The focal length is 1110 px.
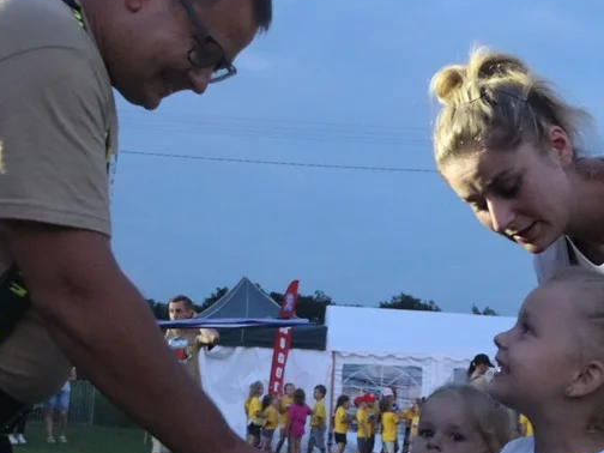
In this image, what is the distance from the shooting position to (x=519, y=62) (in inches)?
116

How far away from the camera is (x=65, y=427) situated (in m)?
29.0

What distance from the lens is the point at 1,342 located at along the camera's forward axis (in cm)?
217

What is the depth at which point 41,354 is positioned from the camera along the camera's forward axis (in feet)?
7.36

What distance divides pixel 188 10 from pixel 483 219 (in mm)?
955

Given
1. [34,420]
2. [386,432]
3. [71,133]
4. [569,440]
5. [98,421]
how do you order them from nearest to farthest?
[71,133] < [569,440] < [386,432] < [34,420] < [98,421]

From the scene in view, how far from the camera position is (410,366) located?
2475 cm

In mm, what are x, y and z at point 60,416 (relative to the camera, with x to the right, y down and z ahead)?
(-5815, 4581, 26773)

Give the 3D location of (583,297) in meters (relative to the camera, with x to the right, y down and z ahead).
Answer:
(0.66, 0.17, 2.59)

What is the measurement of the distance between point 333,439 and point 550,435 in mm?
22161

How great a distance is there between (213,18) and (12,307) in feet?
2.55

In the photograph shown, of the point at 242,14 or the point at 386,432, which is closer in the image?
the point at 242,14

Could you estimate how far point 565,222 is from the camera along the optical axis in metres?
2.69

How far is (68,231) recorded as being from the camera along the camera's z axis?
207cm

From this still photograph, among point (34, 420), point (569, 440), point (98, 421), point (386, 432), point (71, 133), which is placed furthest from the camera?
point (98, 421)

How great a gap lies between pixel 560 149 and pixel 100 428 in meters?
35.2

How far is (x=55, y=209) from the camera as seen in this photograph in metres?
2.03

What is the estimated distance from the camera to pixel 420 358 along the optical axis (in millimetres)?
24722

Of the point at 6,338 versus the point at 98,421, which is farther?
the point at 98,421

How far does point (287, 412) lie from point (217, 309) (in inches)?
149

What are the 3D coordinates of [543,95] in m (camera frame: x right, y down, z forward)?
(0.61, -0.33, 2.78)

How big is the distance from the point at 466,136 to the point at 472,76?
30cm

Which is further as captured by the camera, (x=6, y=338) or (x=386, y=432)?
(x=386, y=432)
